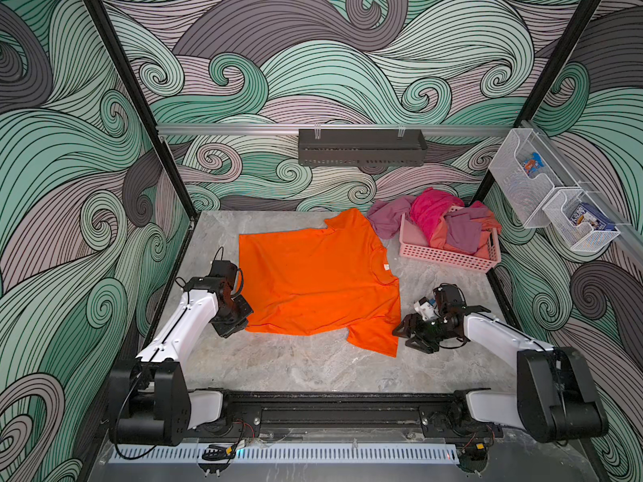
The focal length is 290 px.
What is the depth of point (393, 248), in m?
1.121
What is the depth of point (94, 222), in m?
0.733
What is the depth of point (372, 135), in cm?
96.4
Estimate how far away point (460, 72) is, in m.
0.855
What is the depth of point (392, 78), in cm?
86.5
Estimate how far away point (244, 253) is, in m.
1.102
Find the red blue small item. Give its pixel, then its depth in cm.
(534, 164), 84.1 cm
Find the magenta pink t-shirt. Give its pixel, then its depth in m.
(429, 208), 1.089 m
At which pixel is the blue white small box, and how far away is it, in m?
(582, 212), 0.684 m
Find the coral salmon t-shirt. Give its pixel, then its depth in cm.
(489, 225), 108.7 cm
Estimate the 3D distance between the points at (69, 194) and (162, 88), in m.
0.429
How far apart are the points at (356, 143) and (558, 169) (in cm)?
56.7
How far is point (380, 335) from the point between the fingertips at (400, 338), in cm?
6.0
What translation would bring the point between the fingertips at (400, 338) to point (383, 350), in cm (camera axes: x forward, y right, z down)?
0.2, -4.7, 3.7
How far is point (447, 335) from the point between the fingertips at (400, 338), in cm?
16.6
